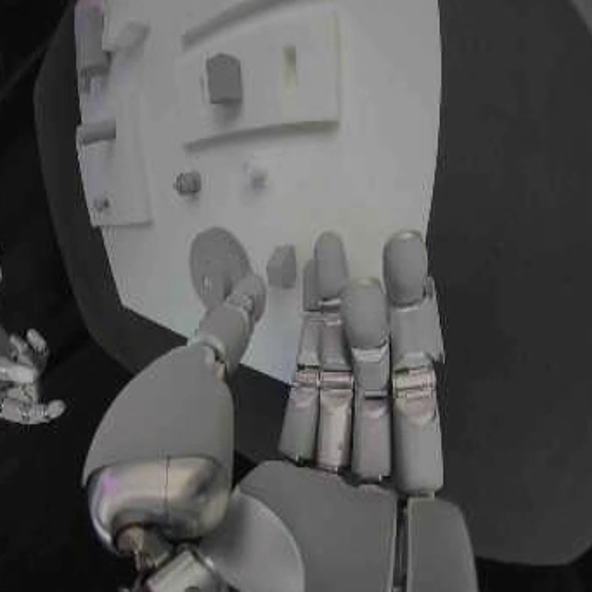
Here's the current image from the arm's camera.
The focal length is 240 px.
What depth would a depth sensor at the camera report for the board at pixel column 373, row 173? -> About 12.1 centimetres
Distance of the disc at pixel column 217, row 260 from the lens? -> About 16.5 centimetres
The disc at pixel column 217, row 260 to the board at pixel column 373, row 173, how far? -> About 11.4 centimetres
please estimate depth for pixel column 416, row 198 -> About 11.7 centimetres
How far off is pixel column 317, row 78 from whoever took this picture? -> About 10.5 centimetres
